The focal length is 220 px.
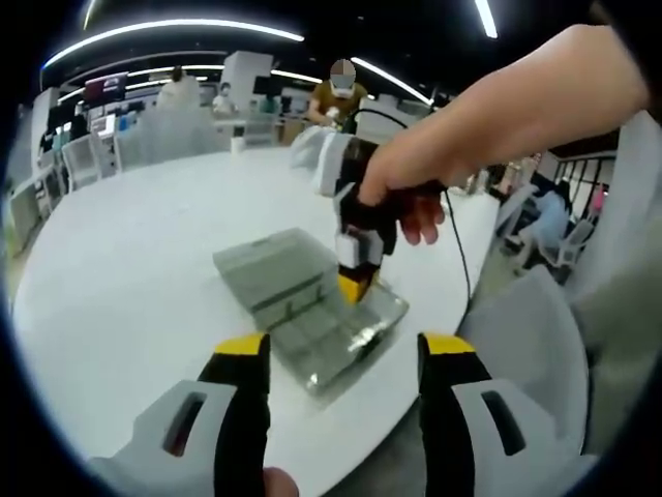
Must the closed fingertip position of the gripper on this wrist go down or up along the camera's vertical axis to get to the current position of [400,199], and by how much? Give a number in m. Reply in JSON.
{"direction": "up", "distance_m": 0.093}

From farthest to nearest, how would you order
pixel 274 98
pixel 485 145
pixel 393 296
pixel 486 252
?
pixel 274 98, pixel 486 252, pixel 393 296, pixel 485 145

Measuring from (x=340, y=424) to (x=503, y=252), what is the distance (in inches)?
135.53

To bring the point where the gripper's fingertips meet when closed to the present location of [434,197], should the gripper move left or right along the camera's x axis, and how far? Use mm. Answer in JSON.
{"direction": "right", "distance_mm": 100}

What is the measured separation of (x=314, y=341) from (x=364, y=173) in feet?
0.659

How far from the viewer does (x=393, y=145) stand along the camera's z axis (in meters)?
0.168

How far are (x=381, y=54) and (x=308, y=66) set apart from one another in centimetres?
160.3

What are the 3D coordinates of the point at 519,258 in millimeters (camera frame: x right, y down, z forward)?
(2478, 236, 2283)

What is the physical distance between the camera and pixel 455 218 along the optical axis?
2.405 ft

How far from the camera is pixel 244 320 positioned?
0.251m

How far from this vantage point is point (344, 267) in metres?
0.223

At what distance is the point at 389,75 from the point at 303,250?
207.84 inches

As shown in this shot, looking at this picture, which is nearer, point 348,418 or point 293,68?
point 348,418

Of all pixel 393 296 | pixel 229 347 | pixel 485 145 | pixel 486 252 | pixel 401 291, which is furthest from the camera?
pixel 486 252

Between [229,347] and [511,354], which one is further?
[511,354]

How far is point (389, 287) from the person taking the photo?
1.186ft

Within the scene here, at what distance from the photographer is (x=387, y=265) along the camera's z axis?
412mm

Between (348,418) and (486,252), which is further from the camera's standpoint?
(486,252)

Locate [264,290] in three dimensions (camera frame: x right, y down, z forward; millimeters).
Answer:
(-97, 63, 266)

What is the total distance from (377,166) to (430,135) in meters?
0.054

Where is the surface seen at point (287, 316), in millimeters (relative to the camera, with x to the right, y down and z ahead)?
(-69, 97, 269)

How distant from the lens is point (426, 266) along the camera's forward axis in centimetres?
43.4

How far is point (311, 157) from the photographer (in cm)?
20.8

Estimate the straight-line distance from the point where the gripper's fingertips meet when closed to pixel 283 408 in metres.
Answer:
0.139

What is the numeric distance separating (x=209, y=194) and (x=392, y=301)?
0.544 metres

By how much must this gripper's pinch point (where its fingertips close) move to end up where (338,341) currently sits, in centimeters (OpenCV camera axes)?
(0.1, 7.5, 13.3)

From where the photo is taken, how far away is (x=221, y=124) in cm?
221.0
